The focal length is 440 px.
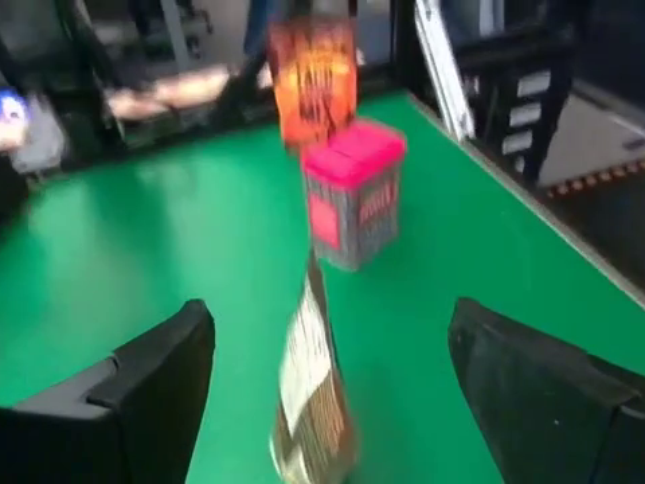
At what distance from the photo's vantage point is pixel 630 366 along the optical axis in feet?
0.861

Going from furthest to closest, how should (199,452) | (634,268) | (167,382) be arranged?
(634,268)
(199,452)
(167,382)

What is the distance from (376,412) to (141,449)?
0.671 ft

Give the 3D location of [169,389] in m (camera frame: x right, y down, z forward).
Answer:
(-0.026, 0.025, 0.073)

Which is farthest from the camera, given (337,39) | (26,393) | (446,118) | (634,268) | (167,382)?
(446,118)

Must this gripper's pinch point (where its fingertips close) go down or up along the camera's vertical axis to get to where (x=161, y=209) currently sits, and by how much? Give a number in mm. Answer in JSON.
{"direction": "up", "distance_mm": 51}

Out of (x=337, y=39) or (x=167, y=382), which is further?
(x=337, y=39)

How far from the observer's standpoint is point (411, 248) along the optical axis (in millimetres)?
340

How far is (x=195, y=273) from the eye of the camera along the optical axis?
1.087ft

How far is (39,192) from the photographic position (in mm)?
422

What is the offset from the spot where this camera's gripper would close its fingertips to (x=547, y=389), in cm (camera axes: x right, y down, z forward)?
(3.5, 0.4, -3.7)

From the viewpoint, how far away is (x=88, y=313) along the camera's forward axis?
0.308 metres

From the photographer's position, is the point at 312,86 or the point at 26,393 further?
the point at 312,86

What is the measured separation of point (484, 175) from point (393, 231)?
11.8cm

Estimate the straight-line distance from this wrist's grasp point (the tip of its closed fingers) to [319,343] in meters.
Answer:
0.069

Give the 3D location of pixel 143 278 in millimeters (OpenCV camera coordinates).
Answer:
(-141, 29, 330)

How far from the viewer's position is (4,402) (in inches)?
10.23

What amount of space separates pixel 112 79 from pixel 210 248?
0.716 ft

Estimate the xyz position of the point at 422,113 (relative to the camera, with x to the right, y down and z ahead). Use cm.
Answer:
(10.8, -14.1, 48.7)

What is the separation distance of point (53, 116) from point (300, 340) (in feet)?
1.199

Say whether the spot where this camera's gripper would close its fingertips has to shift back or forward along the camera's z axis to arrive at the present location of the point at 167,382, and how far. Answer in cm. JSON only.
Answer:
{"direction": "back", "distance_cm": 3.8}

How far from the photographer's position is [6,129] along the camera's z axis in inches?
16.55

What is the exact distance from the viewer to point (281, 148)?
1.481ft

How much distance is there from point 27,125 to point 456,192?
16.90 inches

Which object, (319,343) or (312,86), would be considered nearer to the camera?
(319,343)

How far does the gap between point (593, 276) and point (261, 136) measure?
12.98 inches

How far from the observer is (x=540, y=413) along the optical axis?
74mm
